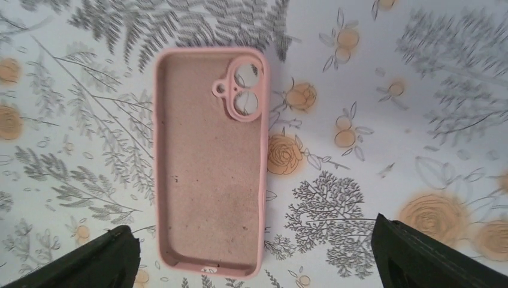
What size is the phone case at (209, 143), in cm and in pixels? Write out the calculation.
True size ≈ 15.8 cm
Edges: (205, 272), (213, 47)
Size in the image = √((213 - 205)² + (272 - 47)²) = 225 px
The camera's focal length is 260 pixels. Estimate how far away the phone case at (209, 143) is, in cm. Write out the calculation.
Depth = focal length × true size / size in the image = 260 × 15.8 / 225 = 18.3 cm
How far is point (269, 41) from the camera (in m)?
0.164
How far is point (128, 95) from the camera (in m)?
0.182
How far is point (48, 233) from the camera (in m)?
0.207
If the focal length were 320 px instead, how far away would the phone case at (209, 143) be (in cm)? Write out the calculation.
Depth = focal length × true size / size in the image = 320 × 15.8 / 225 = 22.5 cm
